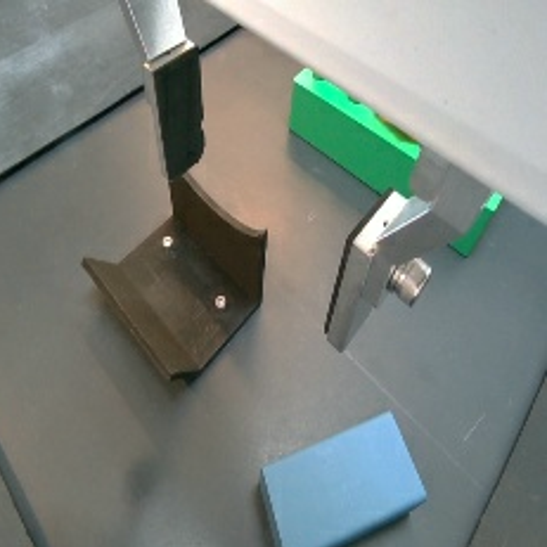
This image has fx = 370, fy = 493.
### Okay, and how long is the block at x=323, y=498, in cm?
10.0

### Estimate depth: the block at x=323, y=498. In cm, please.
24.1

